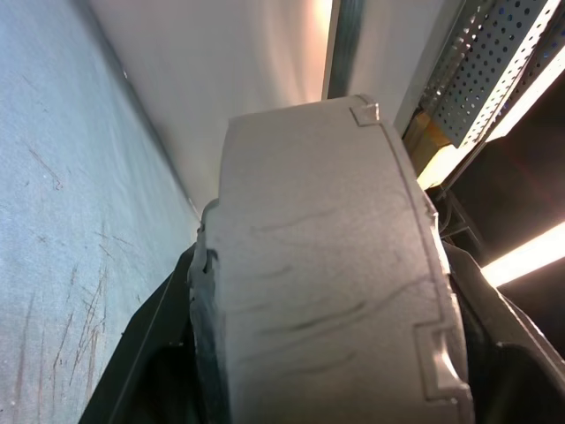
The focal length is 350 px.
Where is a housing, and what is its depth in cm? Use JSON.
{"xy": [327, 275], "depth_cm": 6.1}
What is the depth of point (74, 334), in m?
0.164
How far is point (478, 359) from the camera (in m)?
0.065
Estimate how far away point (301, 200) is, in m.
0.066
